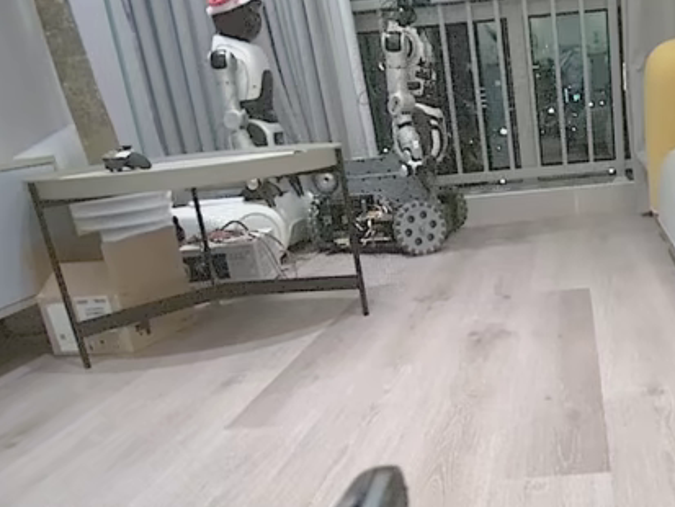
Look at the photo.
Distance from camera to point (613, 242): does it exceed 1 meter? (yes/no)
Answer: Yes.
